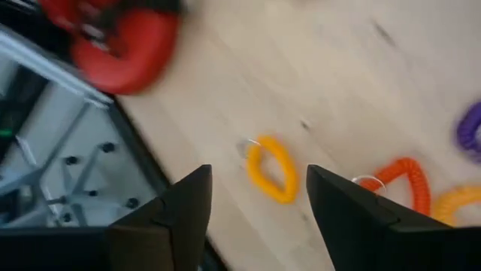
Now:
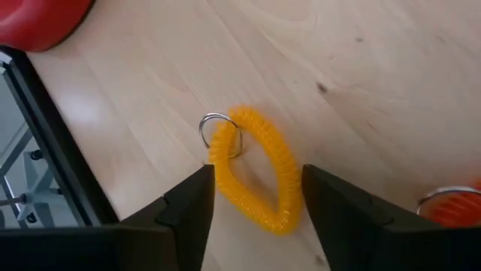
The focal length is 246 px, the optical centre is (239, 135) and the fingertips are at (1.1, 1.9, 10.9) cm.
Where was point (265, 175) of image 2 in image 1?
[277, 173]
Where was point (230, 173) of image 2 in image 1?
[257, 172]
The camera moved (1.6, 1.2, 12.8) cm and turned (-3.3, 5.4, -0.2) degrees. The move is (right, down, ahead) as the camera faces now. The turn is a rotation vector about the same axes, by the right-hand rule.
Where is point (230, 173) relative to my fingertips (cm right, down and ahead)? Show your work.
Match in image 1: (257, 172)
Lens distortion: too large to triangulate
Depth ~ 9.4 cm
Right of the camera = (x - centre x) * depth / focal length = (230 - 239) * 9.4 / 246 = -0.3 cm
Down from the camera = (y - centre y) * depth / focal length = (173 - 135) * 9.4 / 246 = 1.5 cm
Offset = (right, down, depth) - fingertips = (-0.3, 1.5, 9.4) - (1.1, 1.9, 10.9) = (-1.4, -0.4, -1.5) cm
Between the fingers? yes
